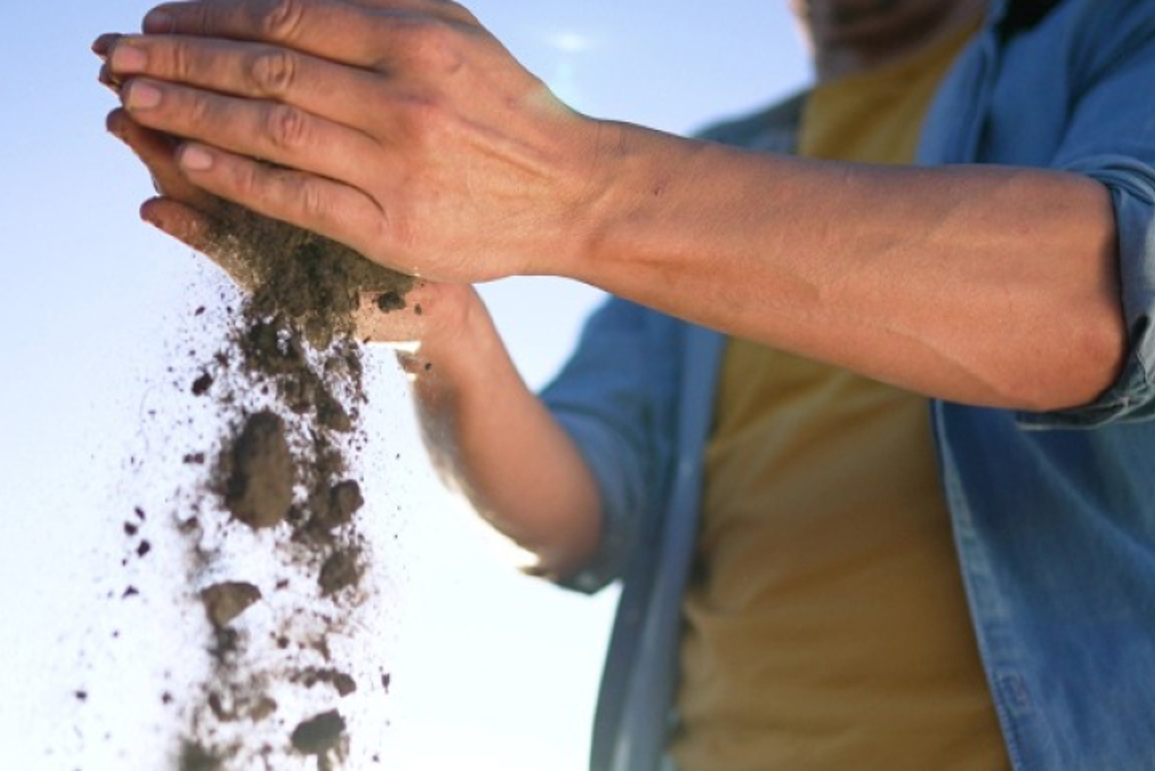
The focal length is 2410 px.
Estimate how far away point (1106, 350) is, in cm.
77.6
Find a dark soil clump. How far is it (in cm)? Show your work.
Location: (258, 472)
Edges: (255, 526), (265, 409)
Apparent span = √((265 - 255)² + (526 - 409)²) = 117 px
Real span ≈ 3.8 cm
Distance = focal length · real span / apparent span = 2410 · 3.8 / 117 = 78.3 cm
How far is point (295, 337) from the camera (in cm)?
80.3
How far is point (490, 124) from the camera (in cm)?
71.9
